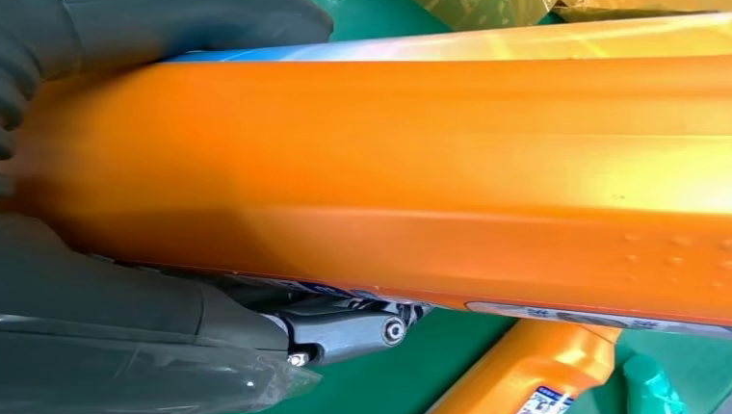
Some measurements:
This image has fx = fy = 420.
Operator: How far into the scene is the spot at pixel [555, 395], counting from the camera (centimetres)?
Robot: 23.5cm from the camera.
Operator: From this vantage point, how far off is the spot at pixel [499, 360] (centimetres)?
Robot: Close to 23.1cm.
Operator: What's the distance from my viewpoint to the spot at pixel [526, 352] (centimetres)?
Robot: I'd say 22.8cm.
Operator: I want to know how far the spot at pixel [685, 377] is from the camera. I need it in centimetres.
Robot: 34.0cm.
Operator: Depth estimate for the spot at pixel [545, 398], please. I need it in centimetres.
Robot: The depth is 23.4cm.
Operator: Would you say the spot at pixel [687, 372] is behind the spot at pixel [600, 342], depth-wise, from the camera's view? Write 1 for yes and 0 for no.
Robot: 1
